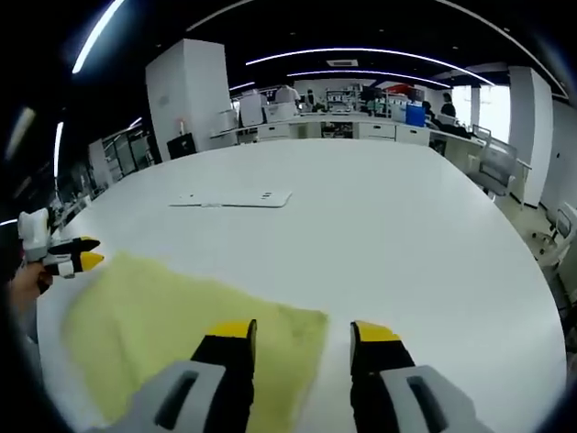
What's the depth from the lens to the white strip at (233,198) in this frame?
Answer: 35.7cm
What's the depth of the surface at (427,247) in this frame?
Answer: 18.4cm
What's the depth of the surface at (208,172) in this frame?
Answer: 57.2cm
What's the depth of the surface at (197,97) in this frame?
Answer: 219.5cm
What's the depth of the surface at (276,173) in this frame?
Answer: 44.8cm
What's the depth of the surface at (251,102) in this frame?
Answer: 201.0cm
